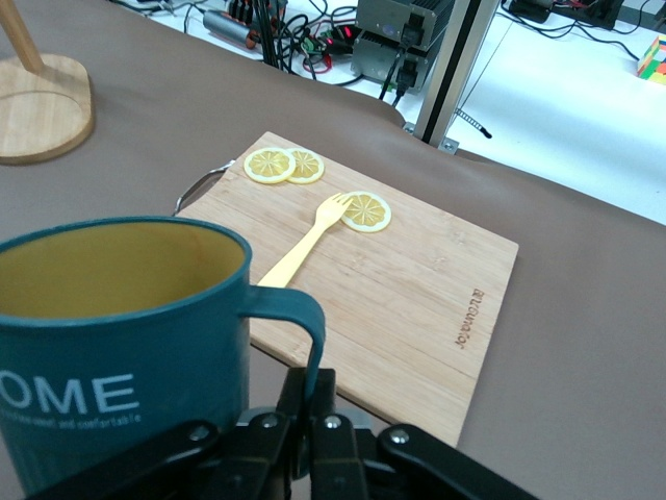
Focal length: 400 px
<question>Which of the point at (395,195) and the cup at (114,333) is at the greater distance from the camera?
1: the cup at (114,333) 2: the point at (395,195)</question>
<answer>2</answer>
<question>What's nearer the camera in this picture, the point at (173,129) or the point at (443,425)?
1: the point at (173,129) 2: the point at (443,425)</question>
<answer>2</answer>
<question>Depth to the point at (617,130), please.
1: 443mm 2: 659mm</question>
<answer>2</answer>
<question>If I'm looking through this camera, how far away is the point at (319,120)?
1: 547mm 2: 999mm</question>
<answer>1</answer>
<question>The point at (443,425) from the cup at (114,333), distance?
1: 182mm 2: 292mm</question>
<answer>2</answer>
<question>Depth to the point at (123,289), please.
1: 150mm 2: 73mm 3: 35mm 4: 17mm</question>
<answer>1</answer>
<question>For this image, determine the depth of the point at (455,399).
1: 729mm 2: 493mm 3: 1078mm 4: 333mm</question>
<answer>4</answer>
